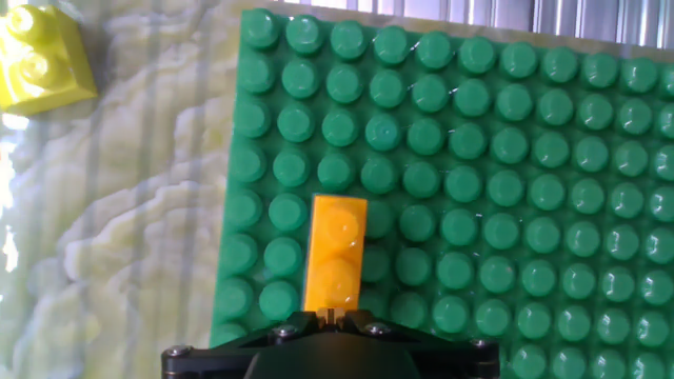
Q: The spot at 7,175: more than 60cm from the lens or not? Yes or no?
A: no
